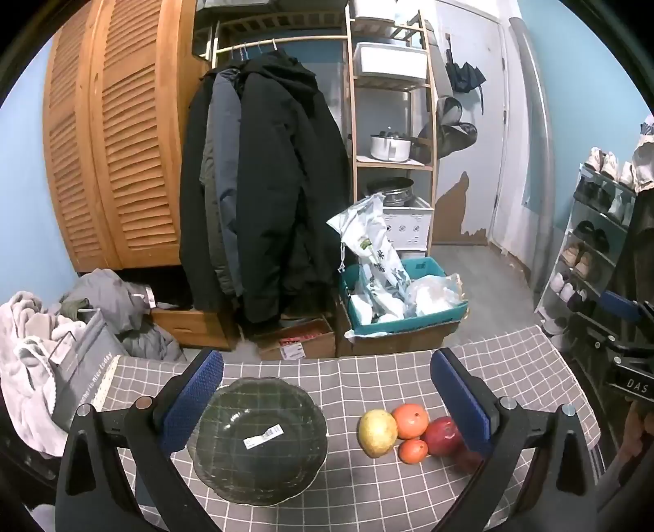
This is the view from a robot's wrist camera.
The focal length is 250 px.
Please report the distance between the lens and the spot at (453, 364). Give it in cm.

8.8 cm

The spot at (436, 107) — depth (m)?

0.685 m

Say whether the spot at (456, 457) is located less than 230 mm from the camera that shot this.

no

